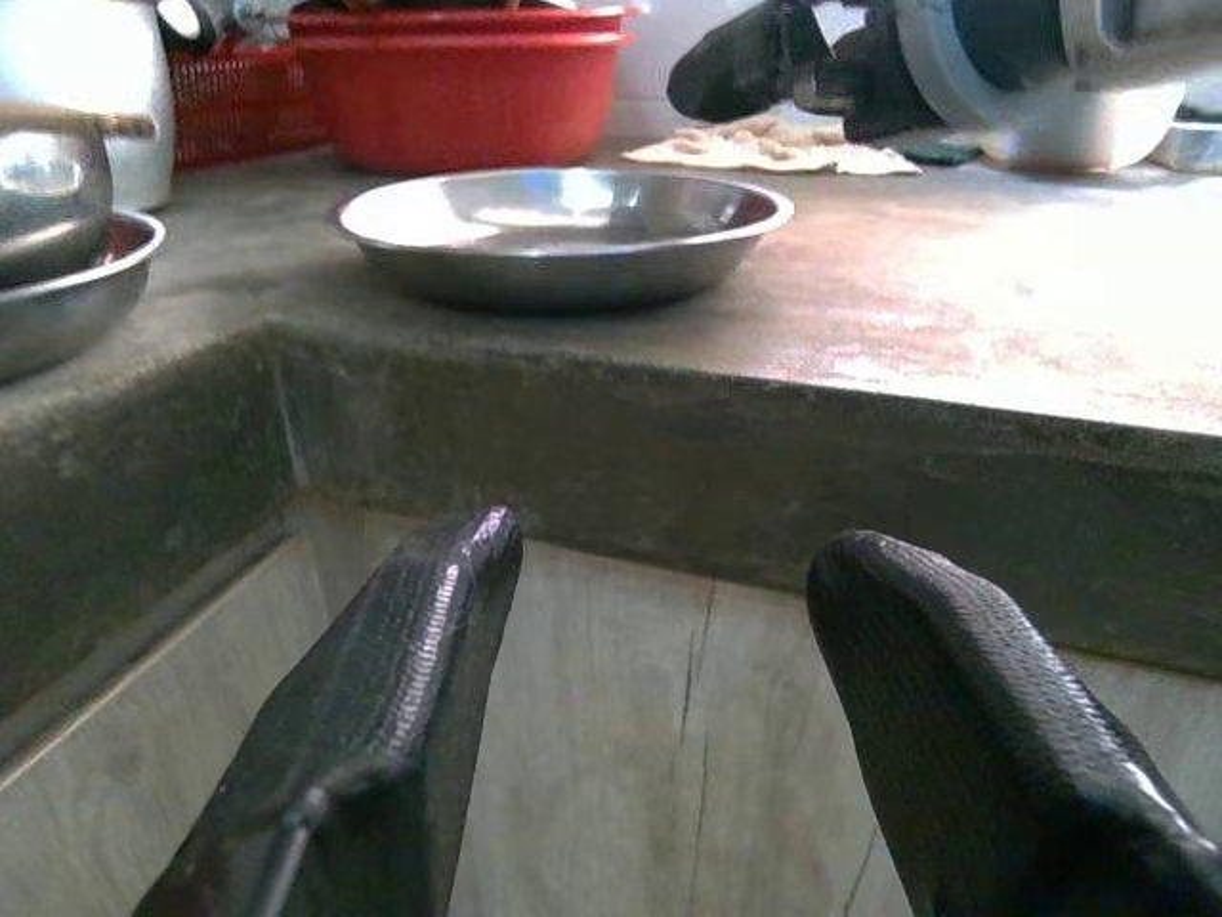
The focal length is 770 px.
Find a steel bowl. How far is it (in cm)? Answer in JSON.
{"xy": [558, 258], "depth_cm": 24.9}
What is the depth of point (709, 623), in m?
0.306
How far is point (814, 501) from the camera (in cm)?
24.0
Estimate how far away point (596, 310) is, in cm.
28.3
